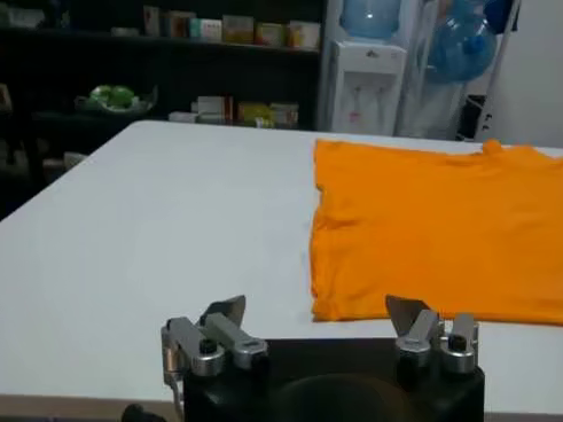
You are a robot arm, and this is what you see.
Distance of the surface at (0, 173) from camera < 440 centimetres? Yes.
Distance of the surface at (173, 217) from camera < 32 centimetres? No.
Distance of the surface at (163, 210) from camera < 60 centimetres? Yes.
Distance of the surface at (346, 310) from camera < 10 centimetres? No.
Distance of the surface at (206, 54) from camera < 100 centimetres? No.
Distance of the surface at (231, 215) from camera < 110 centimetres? Yes.
